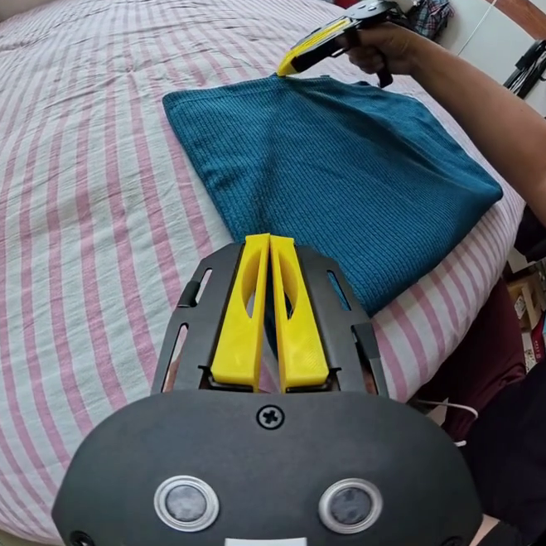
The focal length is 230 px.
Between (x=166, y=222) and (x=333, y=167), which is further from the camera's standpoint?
(x=333, y=167)

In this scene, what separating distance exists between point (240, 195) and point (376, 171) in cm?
19.4

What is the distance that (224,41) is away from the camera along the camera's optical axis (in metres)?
0.341

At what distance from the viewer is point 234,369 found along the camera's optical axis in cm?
6.8

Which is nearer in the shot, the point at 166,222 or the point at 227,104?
the point at 166,222

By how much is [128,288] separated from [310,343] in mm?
178

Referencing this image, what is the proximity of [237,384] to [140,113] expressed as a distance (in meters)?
0.351

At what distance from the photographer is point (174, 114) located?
0.233m

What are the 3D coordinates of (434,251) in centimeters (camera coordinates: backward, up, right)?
(-22.9, 1.9, 18.5)

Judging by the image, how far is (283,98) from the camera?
28.7 cm

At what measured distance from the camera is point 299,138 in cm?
27.0

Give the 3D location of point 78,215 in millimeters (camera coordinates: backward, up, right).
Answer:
(-187, 53, -205)

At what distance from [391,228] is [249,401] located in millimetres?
245

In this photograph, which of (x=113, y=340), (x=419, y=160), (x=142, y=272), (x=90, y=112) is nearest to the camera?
(x=113, y=340)

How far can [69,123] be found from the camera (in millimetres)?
202

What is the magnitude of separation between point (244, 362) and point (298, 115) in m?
0.333

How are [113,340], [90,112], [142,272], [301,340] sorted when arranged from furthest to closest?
1. [90,112]
2. [142,272]
3. [113,340]
4. [301,340]

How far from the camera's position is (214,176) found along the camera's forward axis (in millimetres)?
224

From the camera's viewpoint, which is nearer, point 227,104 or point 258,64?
point 227,104

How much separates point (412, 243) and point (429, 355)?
0.133 meters

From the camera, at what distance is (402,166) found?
29.7cm

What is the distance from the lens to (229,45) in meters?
0.337

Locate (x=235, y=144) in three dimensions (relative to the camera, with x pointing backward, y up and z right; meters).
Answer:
(-0.239, 0.147, -0.043)
